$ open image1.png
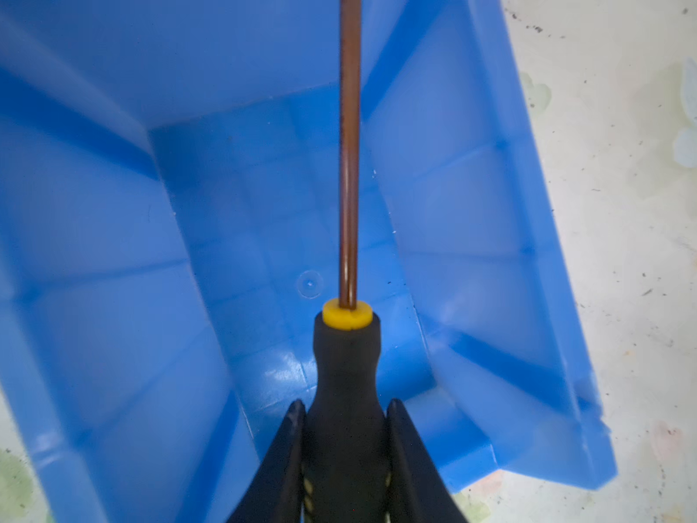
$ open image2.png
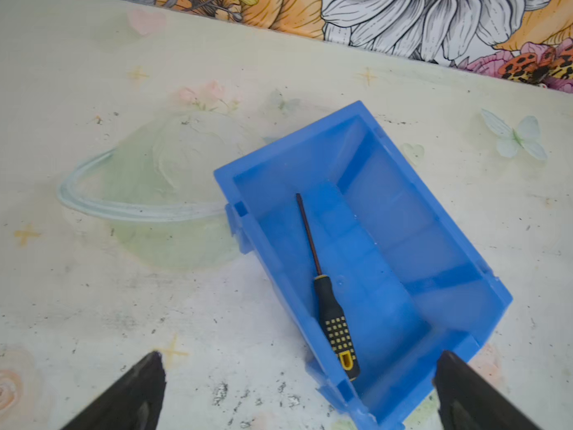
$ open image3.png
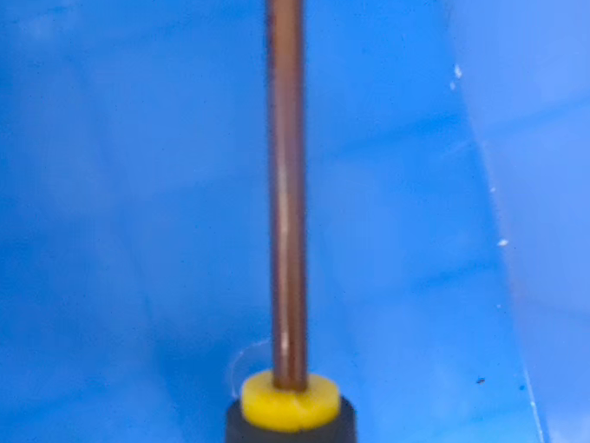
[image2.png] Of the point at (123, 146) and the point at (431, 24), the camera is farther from the point at (431, 24).
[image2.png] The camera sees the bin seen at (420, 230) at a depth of 25.2cm.
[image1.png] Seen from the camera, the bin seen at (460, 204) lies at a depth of 11.8cm.
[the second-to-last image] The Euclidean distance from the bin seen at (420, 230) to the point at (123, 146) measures 34.2cm.
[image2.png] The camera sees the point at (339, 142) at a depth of 28.0cm.
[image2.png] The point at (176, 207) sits 32.2cm from the camera.
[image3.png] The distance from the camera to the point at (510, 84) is 12.1cm.
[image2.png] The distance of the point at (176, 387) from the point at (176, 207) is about 16.8cm.
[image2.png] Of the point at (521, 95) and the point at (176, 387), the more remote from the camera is the point at (521, 95).
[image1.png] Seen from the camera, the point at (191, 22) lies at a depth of 10.6cm.
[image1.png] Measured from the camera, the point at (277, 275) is 18.5cm away.
